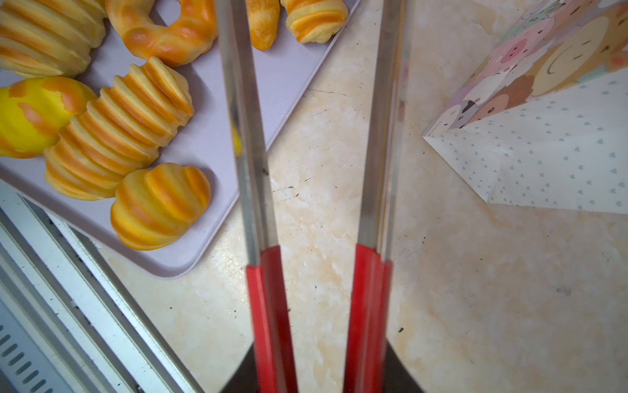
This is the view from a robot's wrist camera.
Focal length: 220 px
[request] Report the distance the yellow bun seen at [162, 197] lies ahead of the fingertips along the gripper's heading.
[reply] 11.0 centimetres
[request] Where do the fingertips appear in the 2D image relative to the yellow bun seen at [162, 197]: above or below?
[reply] below
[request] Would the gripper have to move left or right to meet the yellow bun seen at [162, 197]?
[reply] left
